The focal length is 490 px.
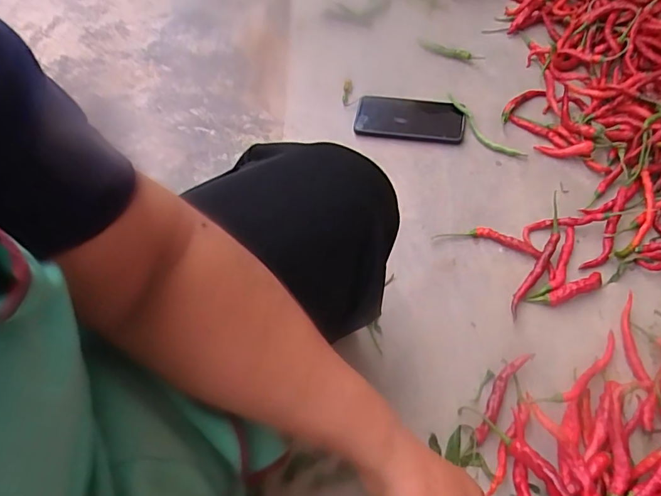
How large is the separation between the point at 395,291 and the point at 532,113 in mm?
349

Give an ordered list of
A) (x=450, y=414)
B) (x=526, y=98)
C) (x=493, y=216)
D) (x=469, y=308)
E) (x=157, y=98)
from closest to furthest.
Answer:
(x=450, y=414) → (x=469, y=308) → (x=493, y=216) → (x=526, y=98) → (x=157, y=98)

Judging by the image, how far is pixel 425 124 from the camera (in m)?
0.69

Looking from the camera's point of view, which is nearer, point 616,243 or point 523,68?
point 616,243

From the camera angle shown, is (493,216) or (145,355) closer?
(145,355)

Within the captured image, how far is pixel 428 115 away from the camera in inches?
27.28

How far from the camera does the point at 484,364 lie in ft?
1.70

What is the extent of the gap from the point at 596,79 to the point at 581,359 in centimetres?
43.1

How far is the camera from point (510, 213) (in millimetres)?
621

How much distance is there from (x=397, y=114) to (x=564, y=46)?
297 millimetres

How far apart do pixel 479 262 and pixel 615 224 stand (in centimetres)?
17.8

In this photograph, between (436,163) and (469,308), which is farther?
(436,163)

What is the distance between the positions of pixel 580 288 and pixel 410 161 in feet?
0.91

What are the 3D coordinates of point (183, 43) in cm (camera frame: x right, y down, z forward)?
(-39.2, -54.9, 133.2)

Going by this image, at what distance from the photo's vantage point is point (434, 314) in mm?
562

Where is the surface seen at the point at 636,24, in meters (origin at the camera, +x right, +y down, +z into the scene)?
(0.449, -0.328, 0.685)

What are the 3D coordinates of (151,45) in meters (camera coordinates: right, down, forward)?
(-0.480, -0.546, 1.345)

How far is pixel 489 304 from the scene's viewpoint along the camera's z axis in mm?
553

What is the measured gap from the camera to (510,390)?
0.49 meters

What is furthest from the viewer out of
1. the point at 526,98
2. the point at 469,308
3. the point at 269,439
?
the point at 526,98

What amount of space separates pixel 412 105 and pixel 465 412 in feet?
1.43

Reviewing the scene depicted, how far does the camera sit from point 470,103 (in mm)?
757

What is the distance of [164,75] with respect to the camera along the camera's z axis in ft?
4.16
